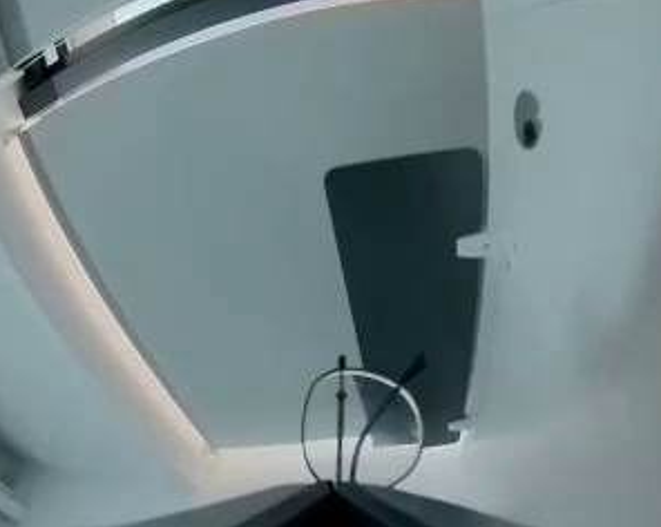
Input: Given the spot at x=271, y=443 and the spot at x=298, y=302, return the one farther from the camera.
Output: The spot at x=271, y=443.
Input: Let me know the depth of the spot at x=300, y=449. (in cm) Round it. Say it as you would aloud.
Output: One hundred nineteen centimetres.
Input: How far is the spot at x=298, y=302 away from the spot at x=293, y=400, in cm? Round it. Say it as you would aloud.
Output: Forty-one centimetres.
